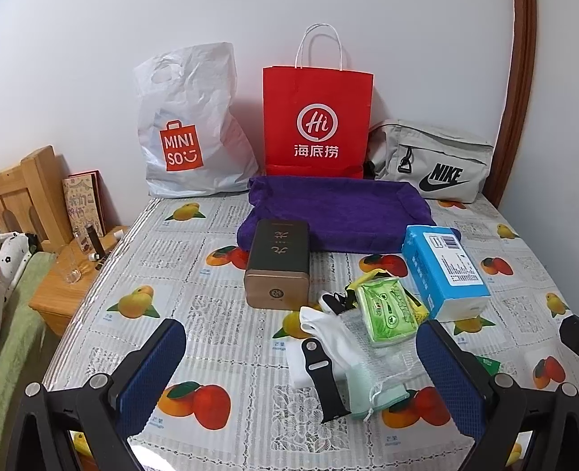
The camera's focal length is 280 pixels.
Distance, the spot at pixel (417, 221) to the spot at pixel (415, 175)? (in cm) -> 13.8 centimeters
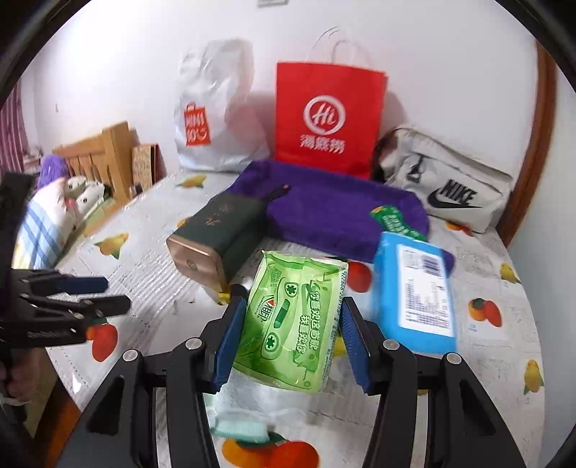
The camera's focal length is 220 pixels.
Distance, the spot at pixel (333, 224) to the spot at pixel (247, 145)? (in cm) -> 27.3 centimeters
